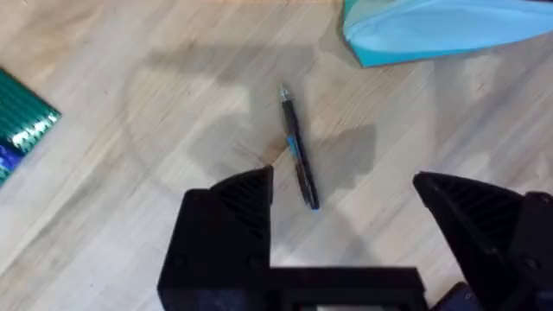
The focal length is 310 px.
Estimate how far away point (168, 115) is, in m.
0.33
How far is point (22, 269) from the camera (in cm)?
33.9
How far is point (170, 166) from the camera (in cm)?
33.7
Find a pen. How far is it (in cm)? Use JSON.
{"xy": [298, 155], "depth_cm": 34.5}
